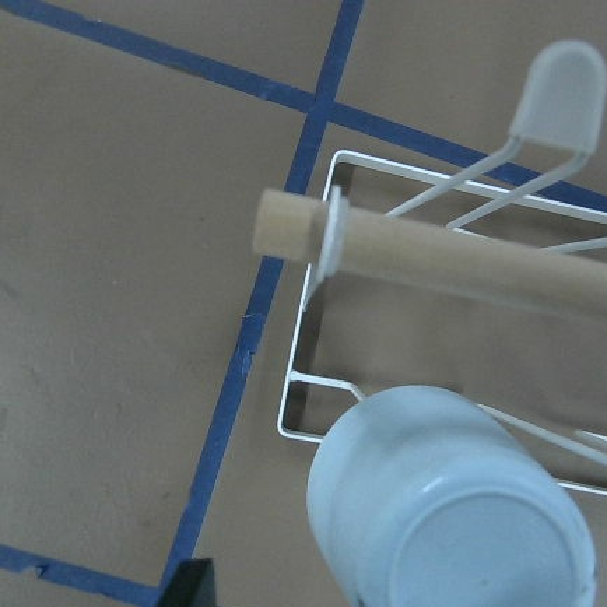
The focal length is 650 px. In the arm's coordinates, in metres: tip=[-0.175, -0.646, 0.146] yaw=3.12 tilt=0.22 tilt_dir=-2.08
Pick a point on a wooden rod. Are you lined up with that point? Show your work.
Wooden rod: at (383, 248)
Where the gripper would land: (408, 569)
Offset right in the picture ≈ -0.010 m
Offset up in the picture ≈ 0.073 m
Picture right, in the arm's axes = (cos(yaw), sin(yaw)) = (cos(3.12), sin(3.12)) = (-1.000, 0.022)
Picture up, in the arm's axes = (-sin(yaw), cos(yaw)) = (-0.022, -1.000)
Move = offset right · picture right + offset up · picture up = -0.010 · (-1.000, 0.022) + 0.073 · (-0.022, -1.000) = (0.008, -0.073) m
Target = tip + move = (-0.175, -0.646) + (0.008, -0.073) = (-0.167, -0.719) m
Distance to move = √(0.008² + (-0.073)²) = 0.073 m
Lined up (within 0.02 m)? 0.073 ≥ 0.02, so no
